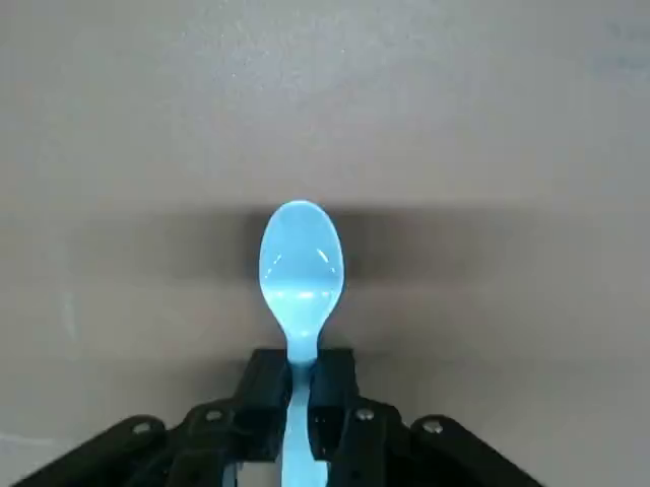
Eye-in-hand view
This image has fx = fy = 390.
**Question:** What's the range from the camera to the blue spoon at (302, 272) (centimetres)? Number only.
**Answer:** 14.3

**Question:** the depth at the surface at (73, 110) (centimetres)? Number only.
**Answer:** 14.3

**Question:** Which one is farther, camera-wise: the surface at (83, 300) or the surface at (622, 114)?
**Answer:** surface at (83, 300)

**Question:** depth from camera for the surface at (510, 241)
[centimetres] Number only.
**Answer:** 15.2

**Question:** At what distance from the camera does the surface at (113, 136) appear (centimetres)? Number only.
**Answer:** 14.5

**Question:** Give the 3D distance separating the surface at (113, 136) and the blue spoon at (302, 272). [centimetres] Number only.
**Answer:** 8.7

